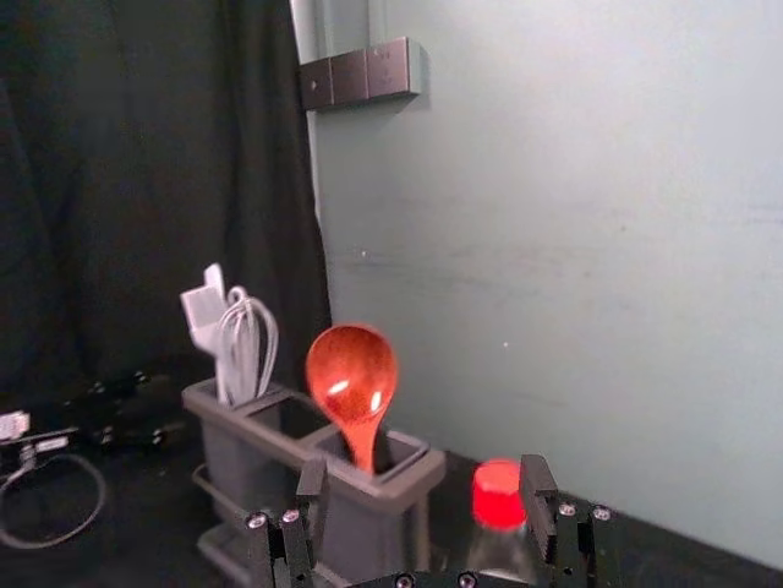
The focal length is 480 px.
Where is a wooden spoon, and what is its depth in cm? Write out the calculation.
Position in the image: (351, 360)
Endpoints: (309, 384), (388, 405)
Size in the image = √((388 - 309)² + (405 - 384)²) = 82 px
Actual size ≈ 5.6 cm
Distance = focal length × actual size / size in the image = 480 × 5.6 / 82 = 32.8 cm
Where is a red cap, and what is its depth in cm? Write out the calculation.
Position in the image: (498, 508)
Endpoints: (497, 459), (500, 529)
Size in the image = √((500 - 497)² + (529 - 459)²) = 70 px
Actual size ≈ 3.6 cm
Distance = focal length × actual size / size in the image = 480 × 3.6 / 70 = 24.7 cm
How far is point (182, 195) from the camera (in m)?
0.898
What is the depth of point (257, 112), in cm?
94.8
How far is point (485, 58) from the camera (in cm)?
76.2
